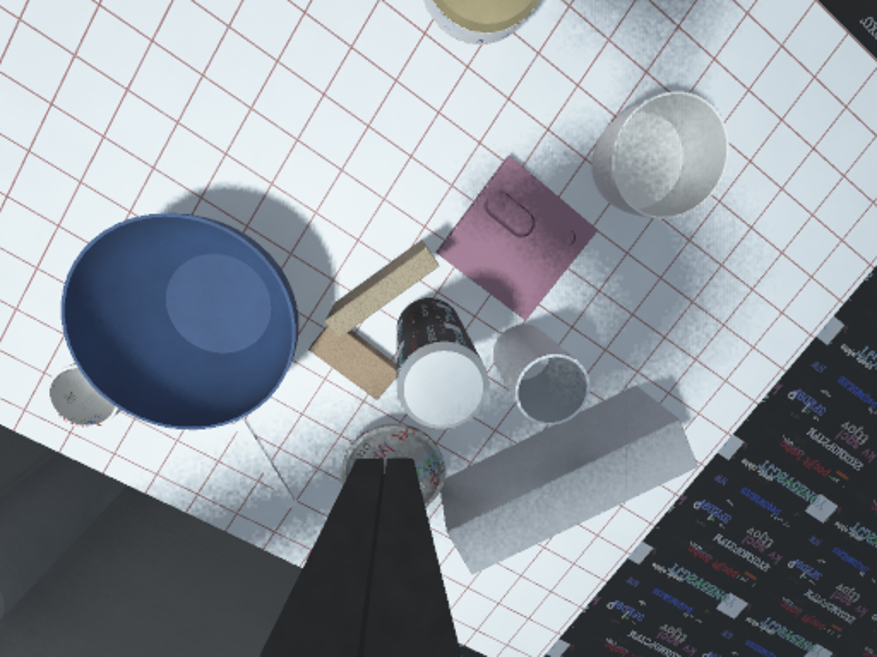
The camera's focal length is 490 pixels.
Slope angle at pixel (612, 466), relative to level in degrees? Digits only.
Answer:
0
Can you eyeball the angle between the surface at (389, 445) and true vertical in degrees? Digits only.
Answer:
90
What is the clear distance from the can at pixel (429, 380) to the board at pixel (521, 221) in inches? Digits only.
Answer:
1
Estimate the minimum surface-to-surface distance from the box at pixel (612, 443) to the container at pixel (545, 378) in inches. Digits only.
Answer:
2
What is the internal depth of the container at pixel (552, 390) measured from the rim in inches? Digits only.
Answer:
3
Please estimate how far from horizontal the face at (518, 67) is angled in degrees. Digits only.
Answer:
0
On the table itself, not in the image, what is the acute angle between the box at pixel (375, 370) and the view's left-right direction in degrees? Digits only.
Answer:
41
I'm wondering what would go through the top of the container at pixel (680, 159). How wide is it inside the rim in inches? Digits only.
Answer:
3
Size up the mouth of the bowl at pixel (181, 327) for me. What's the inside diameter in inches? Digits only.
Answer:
5
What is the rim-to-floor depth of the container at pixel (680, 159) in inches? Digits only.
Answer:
2
